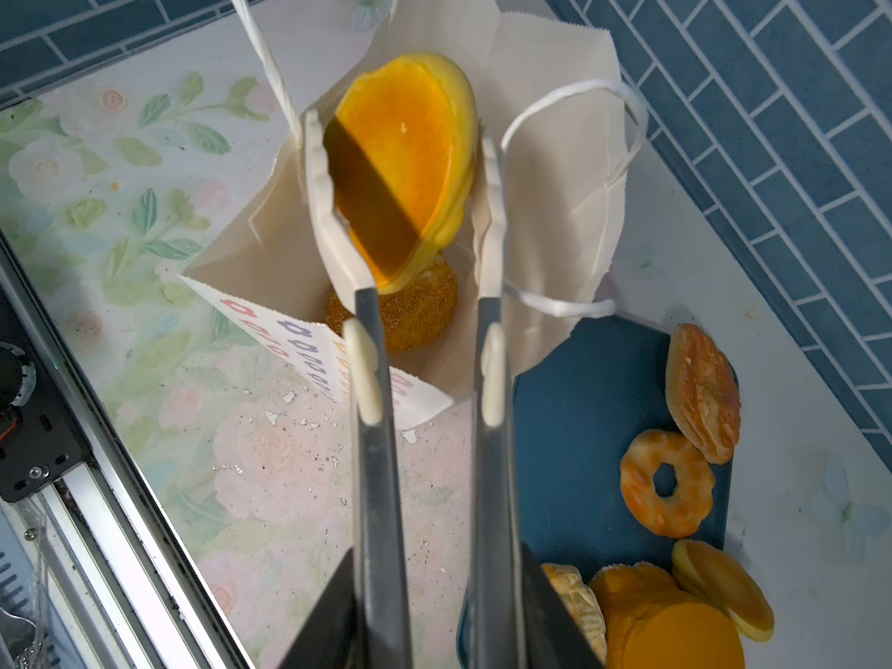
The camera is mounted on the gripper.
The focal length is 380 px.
1. If a card slides sideways across the lens and the oval loaf is still visible after the thick round cake is hidden, which side did the card come from, right or left?
left
2. Advising a photographer using on-camera flash on two matching objects: which risks being overexposed, the thick round cake or the oval loaf?
the thick round cake
3. Plotting raw top-origin pixel (x, y) centers on a standard y-up chart, which point sits nearer the chart's bottom, the thick round cake or the oval loaf?
the thick round cake
4. If the picture were reflected across its vertical centre line, is the oval loaf then to the left or right of the thick round cake?
left
5. Suppose the oval loaf and the thick round cake traded spots. Would the oval loaf then be nearer the camera than the thick round cake?
yes
